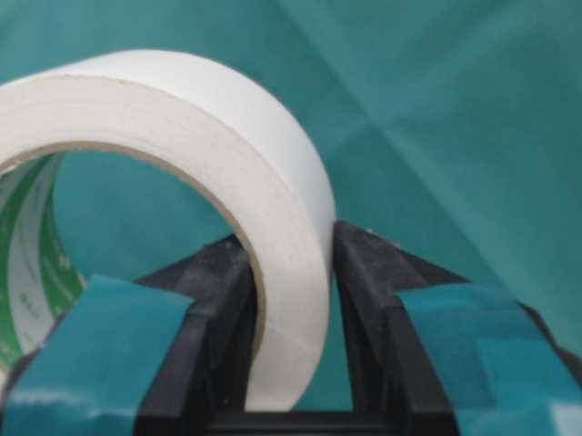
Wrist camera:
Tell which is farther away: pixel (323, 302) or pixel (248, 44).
My answer is pixel (248, 44).
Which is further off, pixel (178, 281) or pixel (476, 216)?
Pixel (476, 216) is further away.
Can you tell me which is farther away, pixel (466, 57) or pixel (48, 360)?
That's pixel (466, 57).
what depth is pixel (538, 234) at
Somewhere near 319 mm.
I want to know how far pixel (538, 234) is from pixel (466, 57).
110 mm or so.
